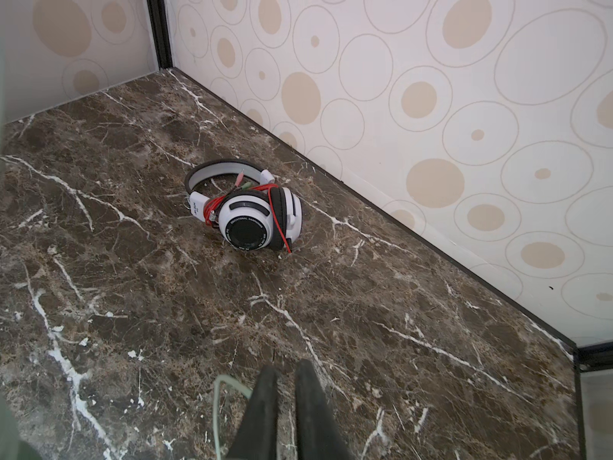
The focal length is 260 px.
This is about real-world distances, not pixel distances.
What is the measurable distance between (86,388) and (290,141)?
58.5cm

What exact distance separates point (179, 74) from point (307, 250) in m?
0.590

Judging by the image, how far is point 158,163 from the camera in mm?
498

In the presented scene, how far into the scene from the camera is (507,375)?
464mm

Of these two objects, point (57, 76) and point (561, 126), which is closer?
point (561, 126)

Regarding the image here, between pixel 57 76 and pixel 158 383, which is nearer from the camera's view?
pixel 158 383

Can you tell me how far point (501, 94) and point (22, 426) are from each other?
73.4 cm

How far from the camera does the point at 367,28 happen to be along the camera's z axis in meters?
0.442

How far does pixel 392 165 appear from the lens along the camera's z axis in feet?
1.850

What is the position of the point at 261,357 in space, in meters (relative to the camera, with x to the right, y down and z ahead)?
(-0.066, 0.172, 0.369)

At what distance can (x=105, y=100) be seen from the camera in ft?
1.809

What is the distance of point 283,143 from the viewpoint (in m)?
0.656

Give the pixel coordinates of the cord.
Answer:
[216,418]

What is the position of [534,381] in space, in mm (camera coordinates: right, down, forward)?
(384, 241, 473)

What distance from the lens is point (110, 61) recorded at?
0.605 metres

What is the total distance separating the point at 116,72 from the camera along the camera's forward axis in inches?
24.82

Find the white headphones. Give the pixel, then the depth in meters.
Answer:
(258, 218), 0.390 meters

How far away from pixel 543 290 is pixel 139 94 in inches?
38.10

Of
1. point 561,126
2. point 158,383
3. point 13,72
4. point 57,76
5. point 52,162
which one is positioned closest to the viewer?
point 158,383
